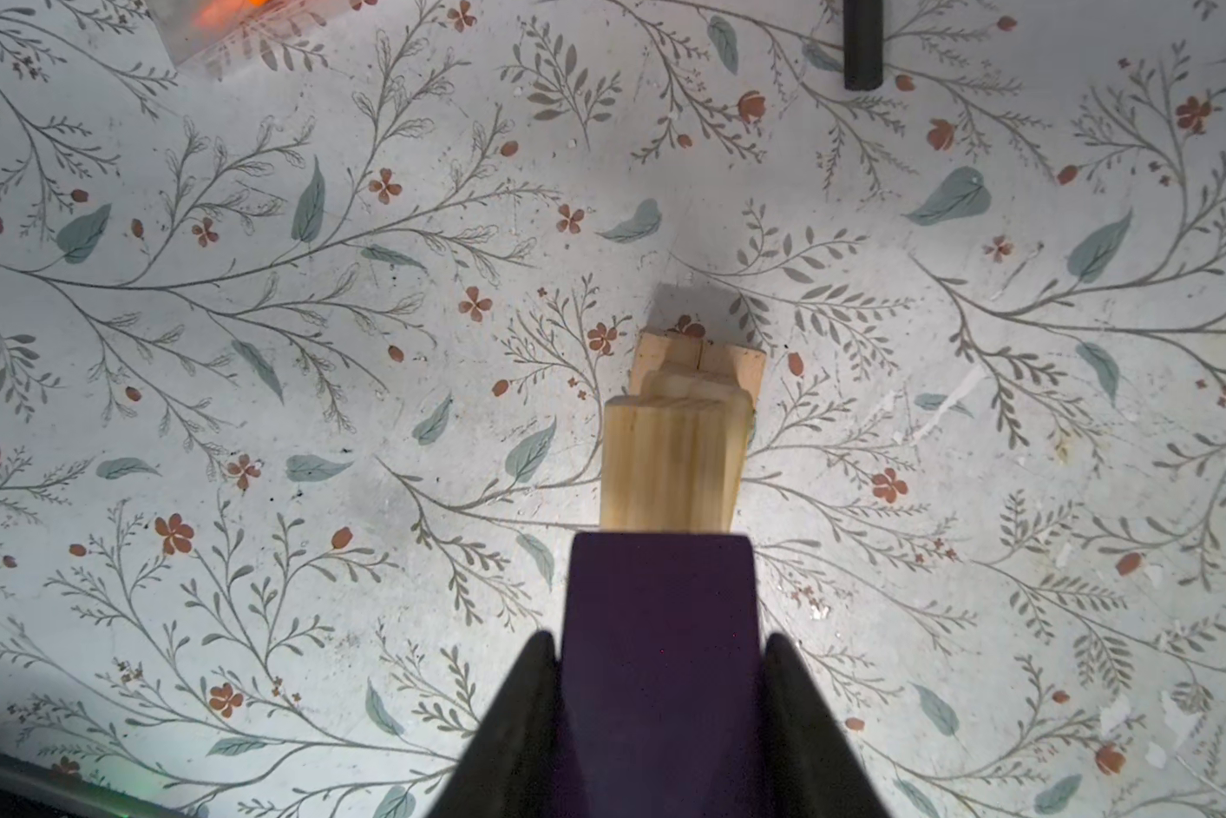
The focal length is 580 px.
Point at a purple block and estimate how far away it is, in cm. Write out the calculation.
Pixel: (659, 794)
Endpoints: (561, 699), (761, 699)
Apparent span = 761 - 561 = 200 px
Actual span ≈ 2.7 cm
Distance from the camera = focal length · actual span / apparent span = 580 · 2.7 / 200 = 7.8 cm
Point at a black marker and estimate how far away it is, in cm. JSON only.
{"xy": [862, 49], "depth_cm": 22.8}
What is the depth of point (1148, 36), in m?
0.230
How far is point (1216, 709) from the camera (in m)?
0.244
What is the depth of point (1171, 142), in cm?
23.2
